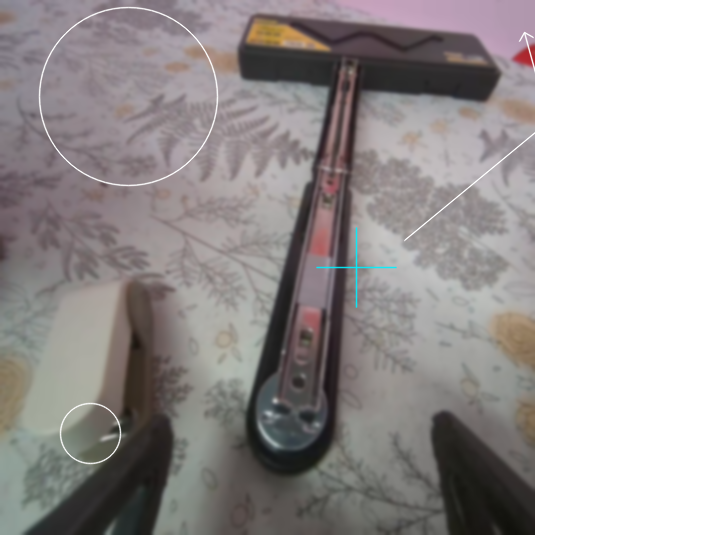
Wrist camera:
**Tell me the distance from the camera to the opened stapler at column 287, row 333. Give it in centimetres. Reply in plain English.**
The estimated depth of the opened stapler at column 287, row 333 from the camera is 11.4cm.

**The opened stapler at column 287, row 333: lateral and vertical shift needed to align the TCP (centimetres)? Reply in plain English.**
You point straight at the opened stapler at column 287, row 333 after moving 0.4cm left and 1.3cm up.

